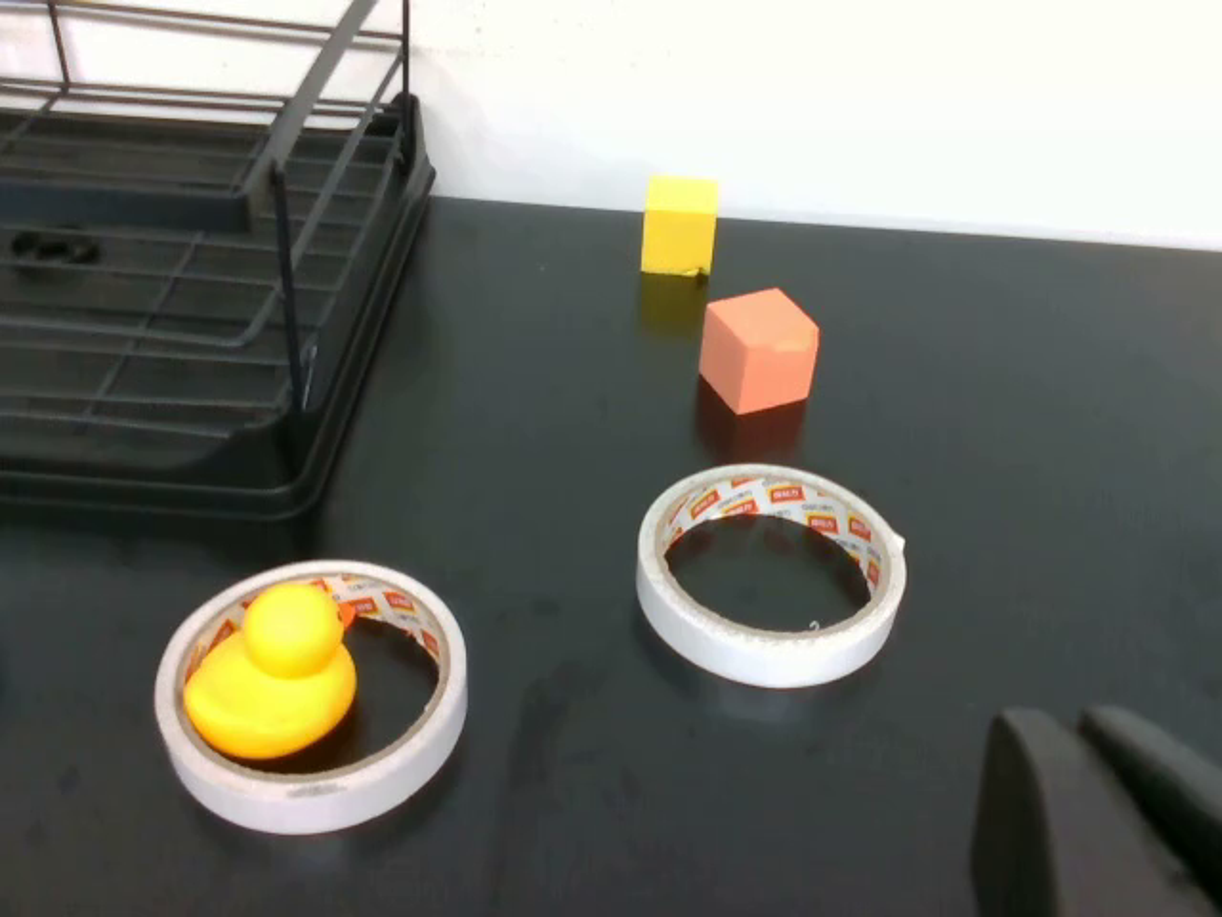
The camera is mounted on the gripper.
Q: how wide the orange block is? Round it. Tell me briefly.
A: About 2 inches across.
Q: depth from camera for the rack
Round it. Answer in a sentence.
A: It's 21 inches away.
